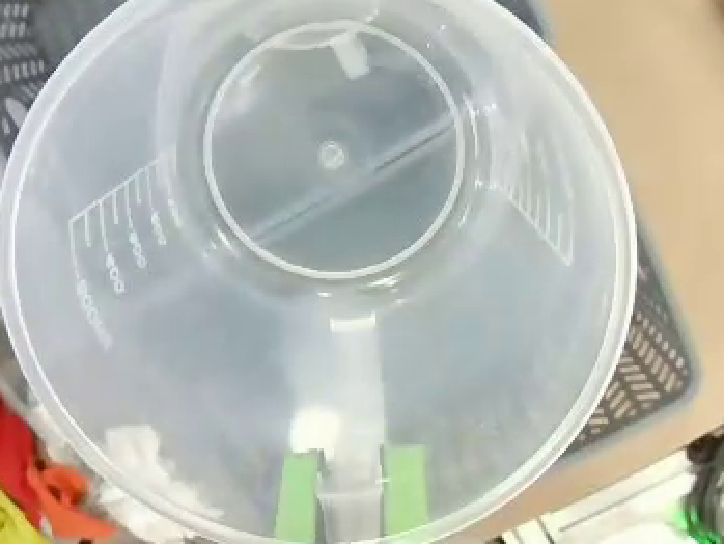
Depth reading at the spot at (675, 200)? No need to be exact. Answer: Roughly 0.53 meters.
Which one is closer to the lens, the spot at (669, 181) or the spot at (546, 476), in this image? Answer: The spot at (669, 181).
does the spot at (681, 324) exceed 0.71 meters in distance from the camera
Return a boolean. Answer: False
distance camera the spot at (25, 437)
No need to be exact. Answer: Roughly 1.48 meters.
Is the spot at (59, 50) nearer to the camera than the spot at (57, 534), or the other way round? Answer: The spot at (59, 50).
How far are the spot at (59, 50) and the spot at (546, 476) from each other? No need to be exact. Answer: Roughly 0.52 meters.
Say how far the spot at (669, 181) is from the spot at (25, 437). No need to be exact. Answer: Roughly 1.40 meters.
